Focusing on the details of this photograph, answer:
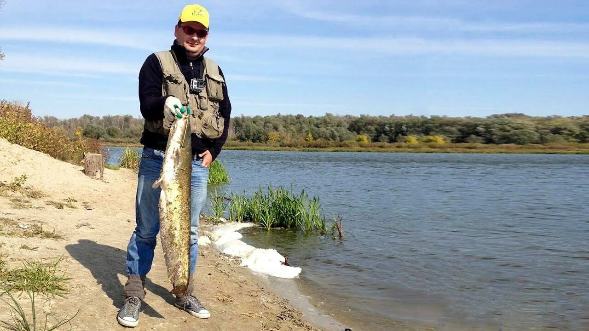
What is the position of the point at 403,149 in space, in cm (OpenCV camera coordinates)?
(1643, -240, 7625)

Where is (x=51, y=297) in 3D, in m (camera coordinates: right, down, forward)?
(-2.17, 1.18, 4.52)

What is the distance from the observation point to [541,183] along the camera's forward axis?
1045 inches

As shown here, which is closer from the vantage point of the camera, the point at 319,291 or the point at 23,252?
the point at 23,252

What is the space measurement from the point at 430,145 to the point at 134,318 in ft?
244

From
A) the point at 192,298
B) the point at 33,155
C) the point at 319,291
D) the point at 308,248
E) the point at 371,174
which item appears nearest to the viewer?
the point at 192,298

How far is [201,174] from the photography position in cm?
440

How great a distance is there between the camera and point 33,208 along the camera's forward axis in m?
8.80

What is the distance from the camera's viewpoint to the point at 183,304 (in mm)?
4727

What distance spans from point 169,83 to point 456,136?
7146cm

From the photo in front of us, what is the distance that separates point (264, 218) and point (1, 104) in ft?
36.0

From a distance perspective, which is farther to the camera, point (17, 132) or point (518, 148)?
point (518, 148)

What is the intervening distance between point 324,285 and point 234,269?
141 cm

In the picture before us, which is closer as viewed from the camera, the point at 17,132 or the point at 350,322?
the point at 350,322

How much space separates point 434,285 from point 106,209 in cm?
673

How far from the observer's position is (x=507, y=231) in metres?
13.3

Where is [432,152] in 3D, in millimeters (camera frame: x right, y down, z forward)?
(20313, -1933, 74438)

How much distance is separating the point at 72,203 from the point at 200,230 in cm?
270

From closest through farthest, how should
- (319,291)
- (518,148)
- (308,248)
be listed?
1. (319,291)
2. (308,248)
3. (518,148)

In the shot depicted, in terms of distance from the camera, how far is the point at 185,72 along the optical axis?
4270mm

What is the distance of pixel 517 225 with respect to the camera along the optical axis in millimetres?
14031

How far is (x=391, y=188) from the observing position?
23.9 m

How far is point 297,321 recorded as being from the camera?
5.65m
